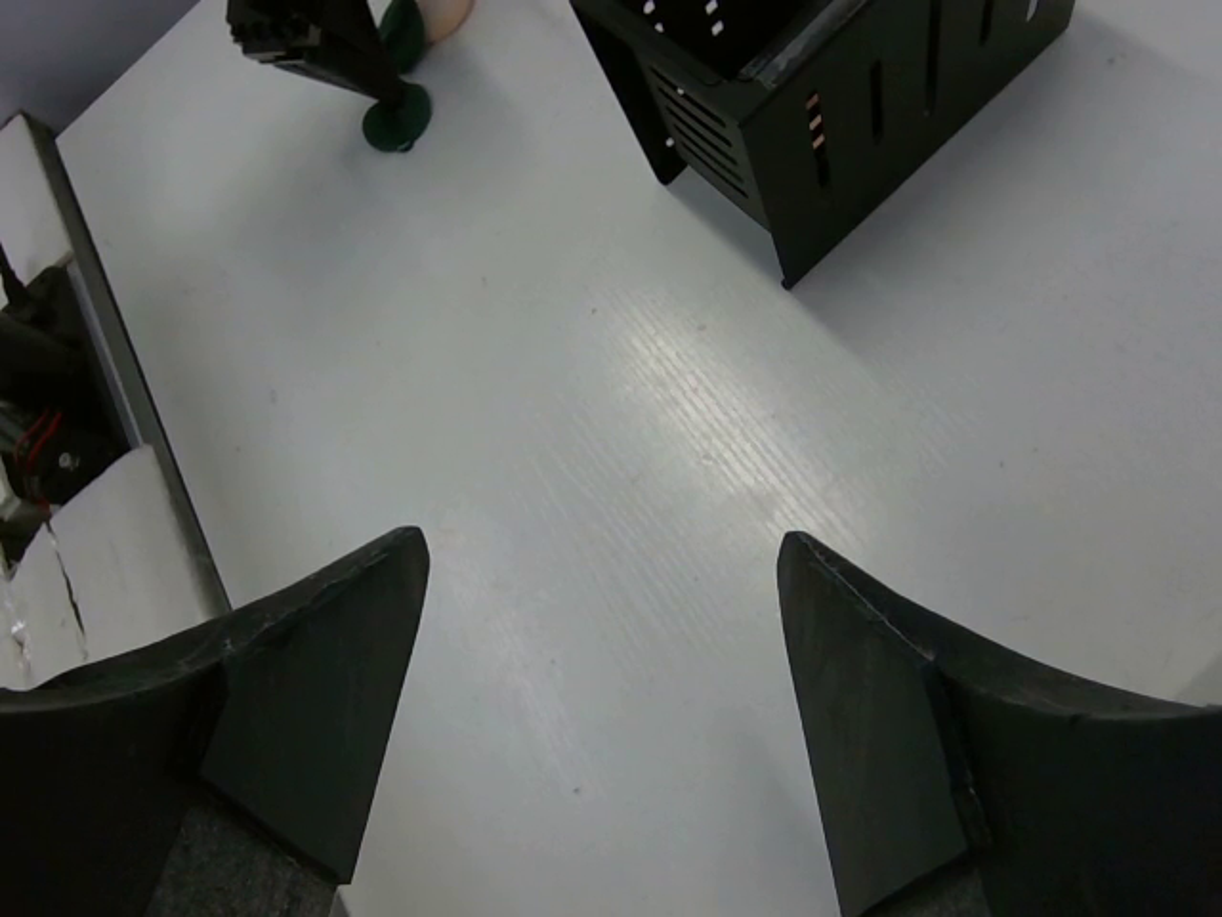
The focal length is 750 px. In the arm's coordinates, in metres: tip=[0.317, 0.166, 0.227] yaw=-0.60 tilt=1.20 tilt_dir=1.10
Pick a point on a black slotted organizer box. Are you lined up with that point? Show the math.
Black slotted organizer box: pixel (804, 106)
Going straight down, the gripper lands at: (763, 632)
Gap right in the picture ~ 0.042 m
Gap up in the picture ~ 0.181 m
Picture right, in the arm's axes = (cos(yaw), sin(yaw)) = (cos(-0.60), sin(-0.60)) = (0.825, -0.565)
Picture up, in the arm's axes = (-sin(yaw), cos(yaw)) = (0.565, 0.825)
Move = gap right * picture right + gap up * picture up = 0.042 * (0.825, -0.565) + 0.181 * (0.565, 0.825) = (0.137, 0.126) m
Goal = tip + move = (0.317, 0.166) + (0.137, 0.126) = (0.454, 0.292) m
Length of the move = sqrt(0.137**2 + 0.126**2) = 0.186 m
Lined up (within 0.02 m)? 0.186 >= 0.02, so no
